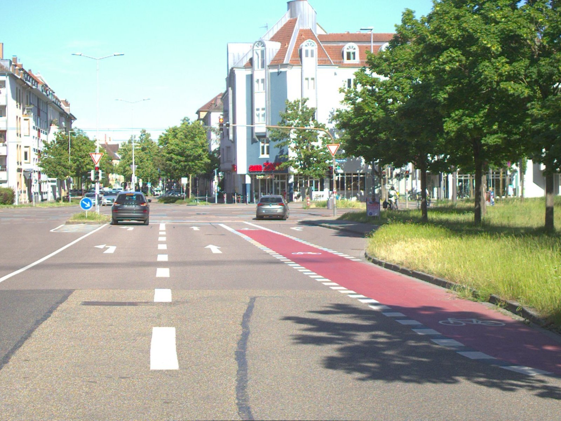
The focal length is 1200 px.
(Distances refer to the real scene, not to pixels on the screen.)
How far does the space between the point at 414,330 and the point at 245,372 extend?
3.60 m

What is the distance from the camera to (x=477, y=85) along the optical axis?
122 ft

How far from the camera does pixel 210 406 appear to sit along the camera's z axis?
8.77 meters

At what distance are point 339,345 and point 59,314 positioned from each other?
4.34m

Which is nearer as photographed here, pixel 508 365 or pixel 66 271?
pixel 508 365

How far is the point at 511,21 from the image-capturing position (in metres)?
36.0

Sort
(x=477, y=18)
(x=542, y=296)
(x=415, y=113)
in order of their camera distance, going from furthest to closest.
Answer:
1. (x=415, y=113)
2. (x=477, y=18)
3. (x=542, y=296)

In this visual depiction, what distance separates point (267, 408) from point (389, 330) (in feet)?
17.2

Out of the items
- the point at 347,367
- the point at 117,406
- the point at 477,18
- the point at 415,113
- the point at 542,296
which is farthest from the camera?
the point at 415,113

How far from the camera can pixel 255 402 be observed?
9015mm

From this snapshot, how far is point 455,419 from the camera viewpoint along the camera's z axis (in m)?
8.26

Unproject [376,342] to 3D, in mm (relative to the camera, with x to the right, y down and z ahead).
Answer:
(997, 1368, 12580)

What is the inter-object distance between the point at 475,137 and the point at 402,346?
3321 cm

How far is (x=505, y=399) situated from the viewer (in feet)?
30.1

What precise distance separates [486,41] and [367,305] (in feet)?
69.3

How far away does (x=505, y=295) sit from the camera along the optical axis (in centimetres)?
1747

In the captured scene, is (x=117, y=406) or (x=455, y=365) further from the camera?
(x=455, y=365)

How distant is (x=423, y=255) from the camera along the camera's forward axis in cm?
2464

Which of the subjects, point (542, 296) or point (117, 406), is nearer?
point (117, 406)

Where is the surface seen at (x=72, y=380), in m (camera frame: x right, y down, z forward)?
(-1.71, 1.39, 9.89)

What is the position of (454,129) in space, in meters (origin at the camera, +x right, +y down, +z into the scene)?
(6.25, -2.89, 43.24)

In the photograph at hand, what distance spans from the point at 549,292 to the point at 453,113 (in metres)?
27.4

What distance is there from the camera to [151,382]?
32.4 ft
